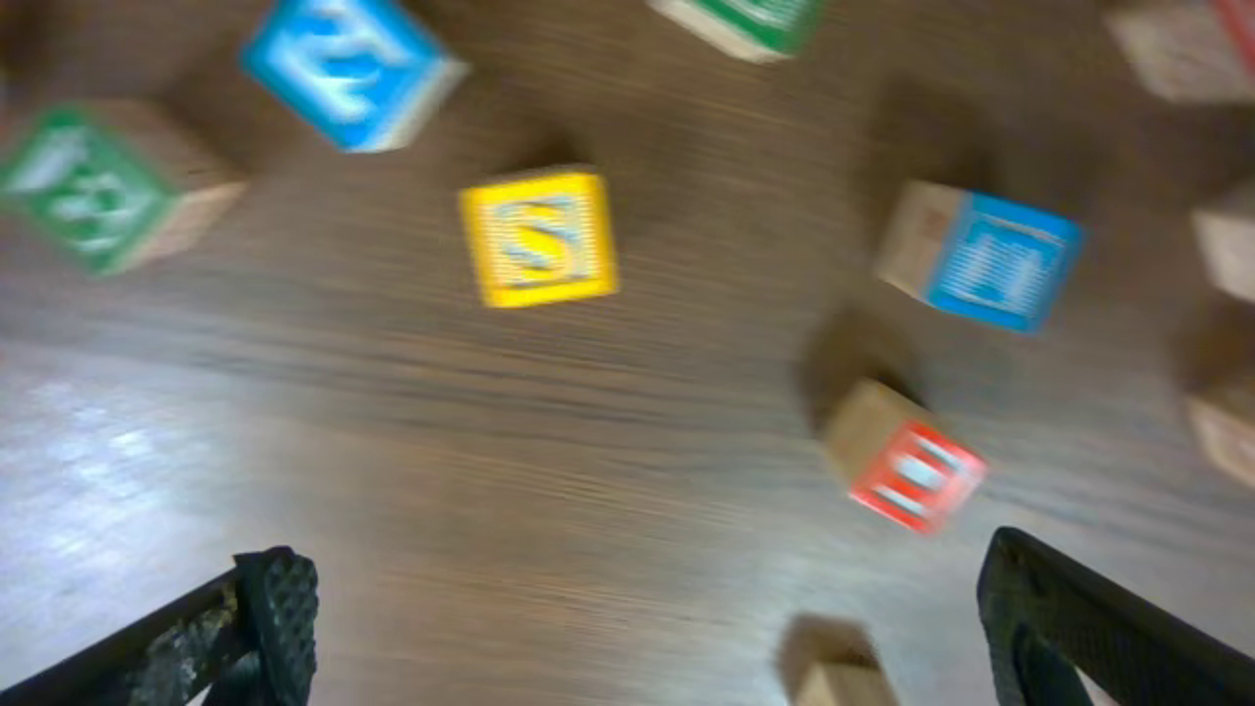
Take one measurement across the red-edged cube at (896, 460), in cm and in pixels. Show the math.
Physical span: about 3.2 cm
Edge pixels: (861, 503), (932, 418)
Span in the image = sqrt((932 - 861)^2 + (503 - 418)^2) = 111 px
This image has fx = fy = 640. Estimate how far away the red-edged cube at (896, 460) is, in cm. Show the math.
Distance from the camera = focal length * physical span / span in the image = 640 * 3.2 / 111 = 18.5 cm
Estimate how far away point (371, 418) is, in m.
0.207
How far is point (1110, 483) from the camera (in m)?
0.227
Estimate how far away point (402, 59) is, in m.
0.141
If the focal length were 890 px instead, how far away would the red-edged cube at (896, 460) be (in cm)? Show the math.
Distance from the camera = focal length * physical span / span in the image = 890 * 3.2 / 111 = 25.7 cm
